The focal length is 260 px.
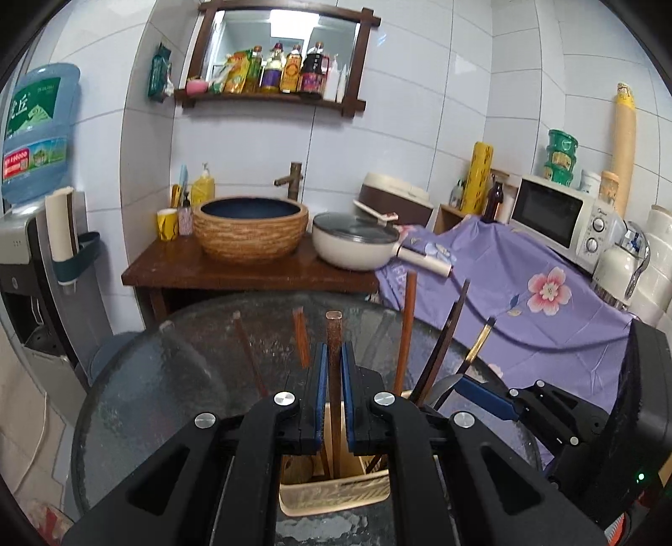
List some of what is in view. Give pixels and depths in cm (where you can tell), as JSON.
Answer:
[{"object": "brown textured utensil handle", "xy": [334, 336], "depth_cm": 12.4}, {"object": "wooden stand", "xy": [252, 272], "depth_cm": 70.5}, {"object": "purple floral cloth", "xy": [525, 302], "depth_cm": 67.4}, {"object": "microwave", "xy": [559, 213]}, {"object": "woven basin", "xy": [251, 228], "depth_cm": 65.0}, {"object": "cream plastic utensil holder", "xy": [336, 494], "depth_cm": 15.9}]

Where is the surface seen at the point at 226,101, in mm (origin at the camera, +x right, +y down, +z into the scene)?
(-441, -731, 782)

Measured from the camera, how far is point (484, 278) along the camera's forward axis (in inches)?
31.81

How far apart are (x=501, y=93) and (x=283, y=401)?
1.566 m

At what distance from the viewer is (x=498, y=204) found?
0.902 m

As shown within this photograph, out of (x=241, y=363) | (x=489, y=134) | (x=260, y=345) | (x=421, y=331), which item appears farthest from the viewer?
(x=489, y=134)

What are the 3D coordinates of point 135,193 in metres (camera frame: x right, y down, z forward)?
(-0.647, -0.288, 0.611)

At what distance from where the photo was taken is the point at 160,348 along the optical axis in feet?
1.288

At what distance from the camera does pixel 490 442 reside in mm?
54

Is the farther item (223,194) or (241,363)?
(223,194)

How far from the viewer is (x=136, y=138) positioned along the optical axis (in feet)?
1.726

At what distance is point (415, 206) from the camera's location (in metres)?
0.932

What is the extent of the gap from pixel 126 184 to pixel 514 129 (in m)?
1.585

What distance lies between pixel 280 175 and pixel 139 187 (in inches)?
22.64

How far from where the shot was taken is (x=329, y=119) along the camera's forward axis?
92.1 centimetres

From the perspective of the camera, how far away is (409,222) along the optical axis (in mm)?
952

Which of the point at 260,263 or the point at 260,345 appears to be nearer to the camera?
the point at 260,345

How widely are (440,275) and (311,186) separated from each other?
0.649 metres
